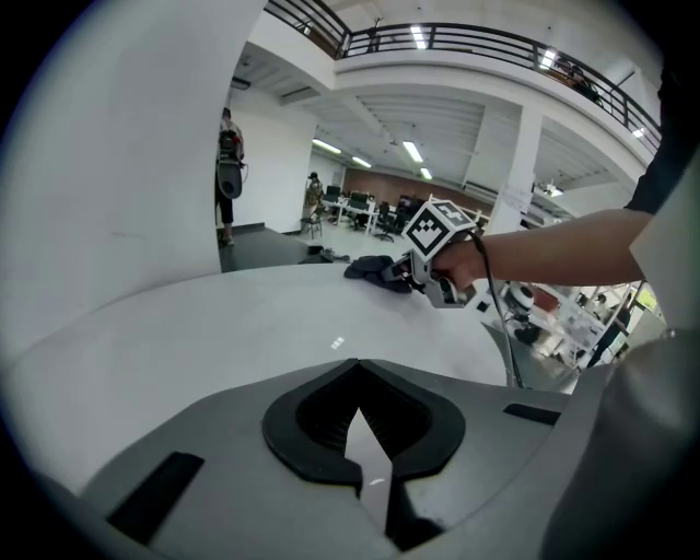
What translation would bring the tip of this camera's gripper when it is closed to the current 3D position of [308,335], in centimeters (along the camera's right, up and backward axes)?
(-6.8, -1.6, -9.6)

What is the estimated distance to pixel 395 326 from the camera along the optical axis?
0.257 meters

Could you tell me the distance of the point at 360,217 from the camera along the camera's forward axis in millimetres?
4944

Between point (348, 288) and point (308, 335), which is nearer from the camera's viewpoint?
point (308, 335)

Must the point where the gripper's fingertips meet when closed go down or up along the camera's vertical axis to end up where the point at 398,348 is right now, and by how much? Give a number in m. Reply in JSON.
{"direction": "down", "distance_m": 0.039}

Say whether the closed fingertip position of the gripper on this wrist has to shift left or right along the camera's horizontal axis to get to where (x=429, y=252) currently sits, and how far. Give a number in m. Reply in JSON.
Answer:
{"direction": "right", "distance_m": 0.095}

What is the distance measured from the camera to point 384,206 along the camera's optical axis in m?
4.991

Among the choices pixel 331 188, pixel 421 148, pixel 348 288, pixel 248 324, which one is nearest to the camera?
pixel 248 324

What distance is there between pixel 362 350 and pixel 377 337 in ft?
0.117

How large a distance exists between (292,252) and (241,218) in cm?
137.0

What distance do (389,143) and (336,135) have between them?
1465 mm

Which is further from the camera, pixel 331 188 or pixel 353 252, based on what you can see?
pixel 331 188

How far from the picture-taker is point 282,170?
2745 millimetres

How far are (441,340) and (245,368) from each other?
0.277m

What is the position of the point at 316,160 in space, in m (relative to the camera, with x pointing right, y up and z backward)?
(-1.129, 3.581, -4.159)

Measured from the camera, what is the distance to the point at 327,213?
5.074 metres

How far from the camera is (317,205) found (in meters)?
4.053

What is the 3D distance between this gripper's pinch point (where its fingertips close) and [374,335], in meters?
0.125

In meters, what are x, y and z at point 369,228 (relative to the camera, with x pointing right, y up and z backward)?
(0.432, 1.666, -4.952)

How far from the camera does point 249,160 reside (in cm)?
213.6

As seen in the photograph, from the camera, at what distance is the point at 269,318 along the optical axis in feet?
0.693

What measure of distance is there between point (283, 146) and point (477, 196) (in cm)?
590.7

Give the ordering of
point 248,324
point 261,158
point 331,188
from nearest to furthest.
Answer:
point 248,324
point 261,158
point 331,188

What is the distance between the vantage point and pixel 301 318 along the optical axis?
0.747 feet

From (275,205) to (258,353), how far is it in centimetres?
360.1

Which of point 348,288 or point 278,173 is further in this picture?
point 278,173

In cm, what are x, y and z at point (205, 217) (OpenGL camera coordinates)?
(-26.6, 11.5, -22.3)
